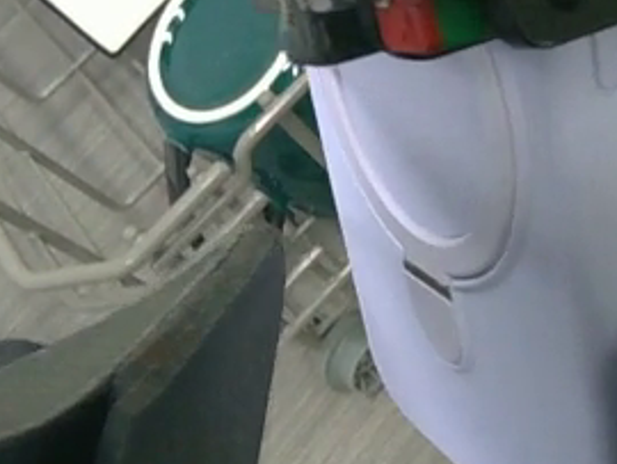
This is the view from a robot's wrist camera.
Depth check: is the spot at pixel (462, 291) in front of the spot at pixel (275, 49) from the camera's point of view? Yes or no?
Yes
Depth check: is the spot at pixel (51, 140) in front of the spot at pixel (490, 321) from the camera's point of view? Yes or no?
No
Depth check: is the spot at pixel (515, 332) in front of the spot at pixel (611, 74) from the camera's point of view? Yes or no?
No
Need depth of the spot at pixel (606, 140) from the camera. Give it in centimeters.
9.8
